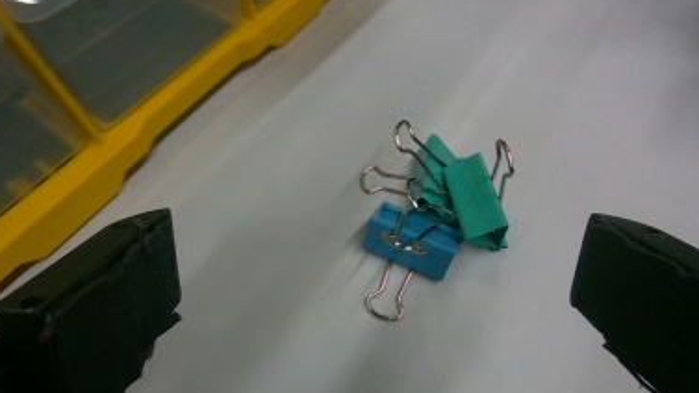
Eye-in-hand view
Determine whether the blue clip seen at (410, 240) is narrower than 5 centimetres. Answer yes or no. Answer: yes
Next: overall length of the blue clip seen at (410, 240). No need to be exact. Answer: 4 centimetres
